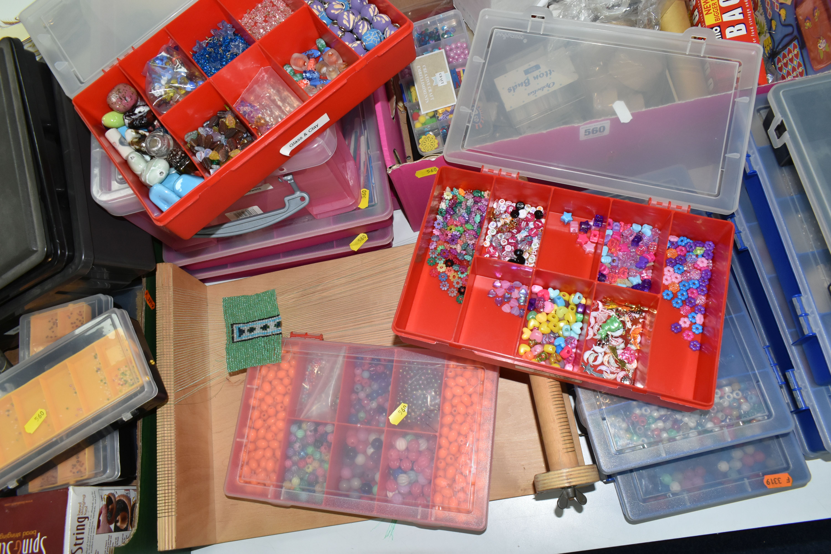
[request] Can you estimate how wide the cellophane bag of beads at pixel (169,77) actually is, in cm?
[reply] About 5.9 cm, judging by the image.
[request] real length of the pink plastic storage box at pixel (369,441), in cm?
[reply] I'd say 24.3 cm.
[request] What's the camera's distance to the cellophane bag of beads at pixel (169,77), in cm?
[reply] 48.9 cm or so.
